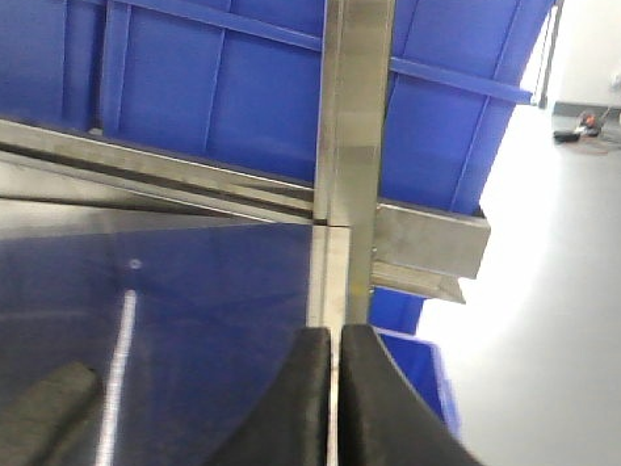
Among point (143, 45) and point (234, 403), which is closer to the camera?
point (234, 403)

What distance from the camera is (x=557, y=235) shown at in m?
2.82

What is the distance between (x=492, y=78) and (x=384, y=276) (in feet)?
0.82

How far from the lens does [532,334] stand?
2074 millimetres

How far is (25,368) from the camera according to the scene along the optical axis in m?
0.41

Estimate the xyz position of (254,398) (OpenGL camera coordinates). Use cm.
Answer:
(-3.4, -9.9, -39.5)

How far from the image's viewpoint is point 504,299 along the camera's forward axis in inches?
89.26

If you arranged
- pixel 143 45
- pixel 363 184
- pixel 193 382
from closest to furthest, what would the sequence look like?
pixel 193 382 → pixel 363 184 → pixel 143 45

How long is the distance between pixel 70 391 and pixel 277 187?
0.37 metres

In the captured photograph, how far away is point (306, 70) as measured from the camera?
69.2cm

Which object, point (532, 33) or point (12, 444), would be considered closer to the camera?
point (12, 444)

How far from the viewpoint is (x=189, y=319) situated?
474mm

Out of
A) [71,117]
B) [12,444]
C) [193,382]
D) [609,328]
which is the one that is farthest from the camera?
[609,328]

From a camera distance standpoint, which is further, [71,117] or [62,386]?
[71,117]

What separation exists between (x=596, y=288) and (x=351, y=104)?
207.3 cm

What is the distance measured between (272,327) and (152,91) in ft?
1.20

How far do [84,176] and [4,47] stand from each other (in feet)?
0.68

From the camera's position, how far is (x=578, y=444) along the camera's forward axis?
1.60m

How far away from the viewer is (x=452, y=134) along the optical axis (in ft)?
2.31

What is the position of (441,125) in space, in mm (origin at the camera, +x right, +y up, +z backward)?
(144, 118, -703)

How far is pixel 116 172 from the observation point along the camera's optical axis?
2.325 ft

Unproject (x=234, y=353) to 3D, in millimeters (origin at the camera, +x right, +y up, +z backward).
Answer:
(-50, -80, -437)
